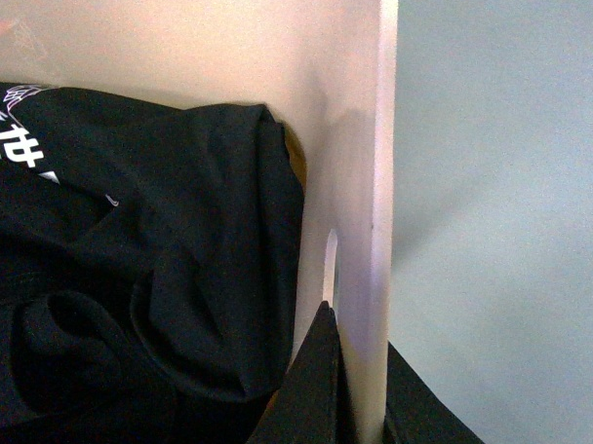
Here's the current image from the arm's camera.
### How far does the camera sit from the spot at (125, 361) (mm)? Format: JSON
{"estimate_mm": 229}

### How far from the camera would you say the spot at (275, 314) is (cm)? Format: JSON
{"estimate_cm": 19.0}

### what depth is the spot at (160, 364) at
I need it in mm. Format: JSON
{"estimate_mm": 202}

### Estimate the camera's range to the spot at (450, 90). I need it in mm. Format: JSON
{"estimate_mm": 292}

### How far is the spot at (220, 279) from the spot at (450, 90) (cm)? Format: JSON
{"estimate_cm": 22.5}

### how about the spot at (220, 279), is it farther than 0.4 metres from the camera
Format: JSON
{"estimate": false}

